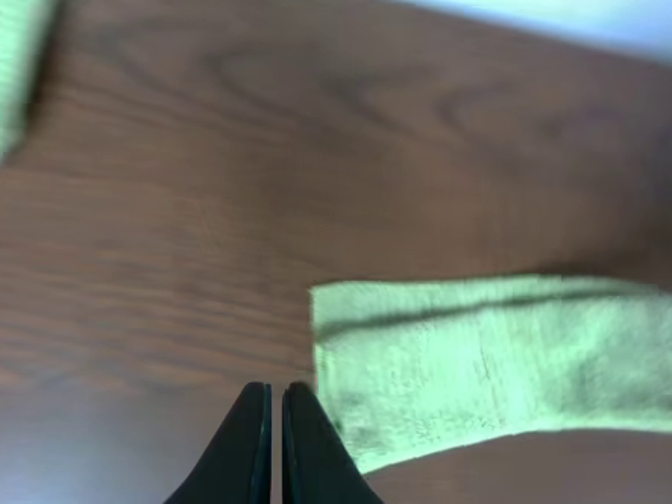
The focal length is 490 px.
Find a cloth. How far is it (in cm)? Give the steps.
Position in the image: (477, 360)
Endpoints: (532, 276), (537, 429)
Apparent span = sqrt((537 - 532)^2 + (429 - 276)^2) = 153 px
Actual span: about 12.3 cm
Depth = focal length * actual span / apparent span = 490 * 12.3 / 153 = 39.4 cm
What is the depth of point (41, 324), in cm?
32.4
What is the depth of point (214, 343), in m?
0.346
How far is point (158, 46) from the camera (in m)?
0.386
